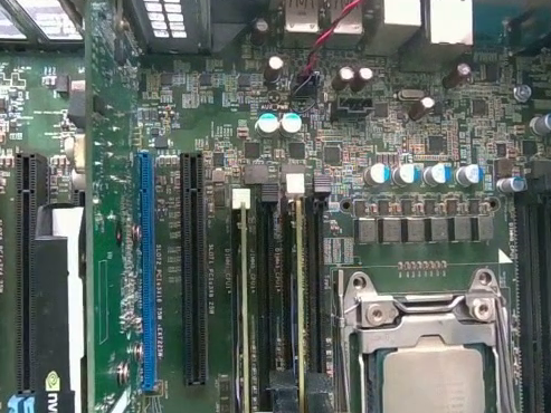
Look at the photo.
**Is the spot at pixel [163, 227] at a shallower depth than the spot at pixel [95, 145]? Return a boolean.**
False

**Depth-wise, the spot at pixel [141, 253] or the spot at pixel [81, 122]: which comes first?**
The spot at pixel [81, 122].

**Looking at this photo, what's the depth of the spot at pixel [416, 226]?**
18.3 centimetres.

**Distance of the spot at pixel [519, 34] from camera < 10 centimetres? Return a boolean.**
False

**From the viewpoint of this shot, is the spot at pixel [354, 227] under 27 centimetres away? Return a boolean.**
True

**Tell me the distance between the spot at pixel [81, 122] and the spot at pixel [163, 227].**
6.8 centimetres.

